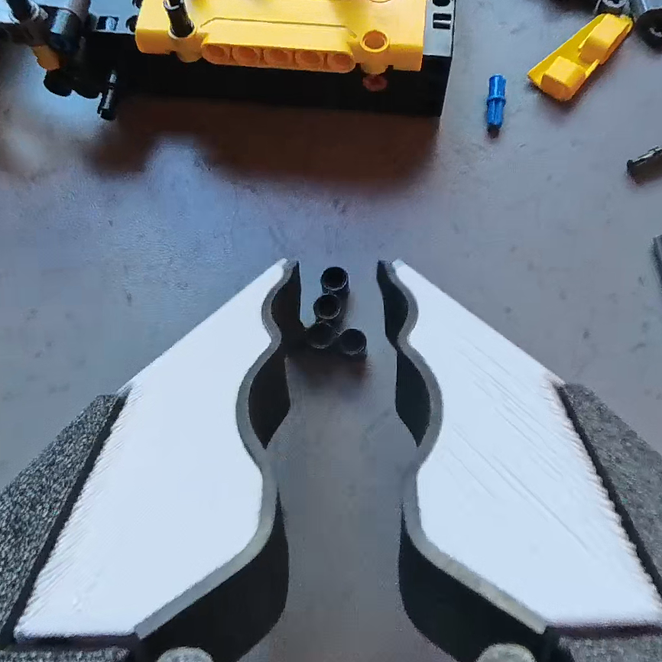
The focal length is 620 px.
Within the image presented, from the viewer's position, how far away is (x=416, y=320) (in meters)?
0.11

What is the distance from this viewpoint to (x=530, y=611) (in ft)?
0.21

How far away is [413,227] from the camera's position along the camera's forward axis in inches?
6.78

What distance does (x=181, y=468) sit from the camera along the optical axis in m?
0.08

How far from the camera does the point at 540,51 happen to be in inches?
7.41

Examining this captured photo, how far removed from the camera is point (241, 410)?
3.60 inches

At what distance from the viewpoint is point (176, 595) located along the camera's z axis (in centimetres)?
6.6

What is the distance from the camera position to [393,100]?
0.582 ft

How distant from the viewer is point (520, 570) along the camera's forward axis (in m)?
0.07
